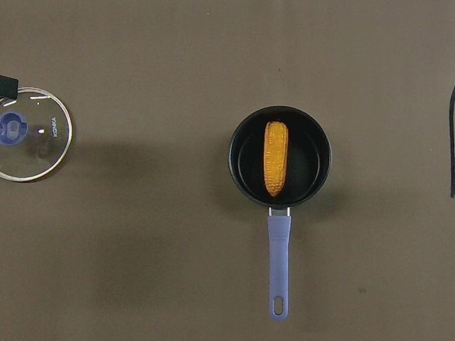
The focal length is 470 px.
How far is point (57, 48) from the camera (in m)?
0.900
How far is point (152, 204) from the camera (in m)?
0.862
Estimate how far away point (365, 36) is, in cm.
92.1
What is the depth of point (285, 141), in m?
0.854
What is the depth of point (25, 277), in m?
0.839
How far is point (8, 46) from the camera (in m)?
0.902
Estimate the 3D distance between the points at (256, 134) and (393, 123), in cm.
25.8
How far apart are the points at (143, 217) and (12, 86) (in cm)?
31.2
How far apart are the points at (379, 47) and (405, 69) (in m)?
0.065
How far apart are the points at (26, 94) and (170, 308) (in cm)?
48.0
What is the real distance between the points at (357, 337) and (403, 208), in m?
0.244
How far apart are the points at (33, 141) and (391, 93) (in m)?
0.671
